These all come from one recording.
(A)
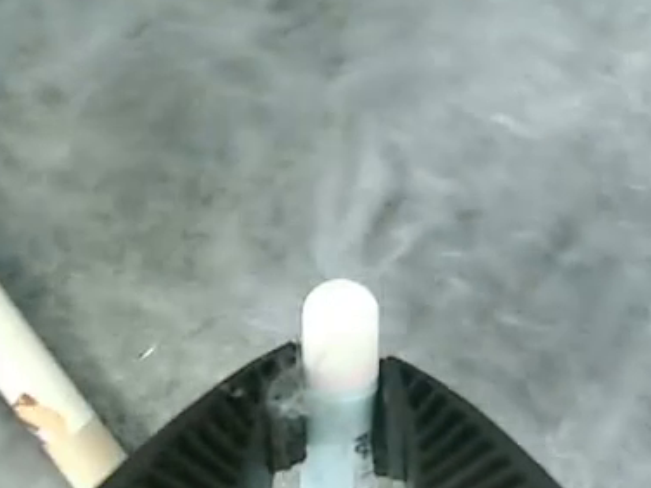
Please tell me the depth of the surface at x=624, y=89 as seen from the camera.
~5.7 in.
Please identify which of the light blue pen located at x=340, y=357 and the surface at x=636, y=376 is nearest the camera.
The light blue pen located at x=340, y=357.
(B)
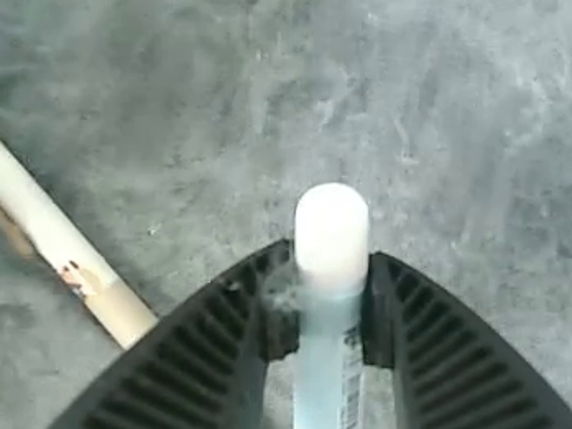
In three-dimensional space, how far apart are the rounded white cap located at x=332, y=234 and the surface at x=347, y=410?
~1.4 in.
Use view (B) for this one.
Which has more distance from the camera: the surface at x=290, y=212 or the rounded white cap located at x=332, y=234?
The surface at x=290, y=212.
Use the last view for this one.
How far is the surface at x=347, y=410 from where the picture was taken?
~5.3 in.
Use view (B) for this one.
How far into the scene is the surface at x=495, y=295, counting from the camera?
~8.1 in.
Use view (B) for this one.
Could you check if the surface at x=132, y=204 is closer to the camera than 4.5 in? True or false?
False.
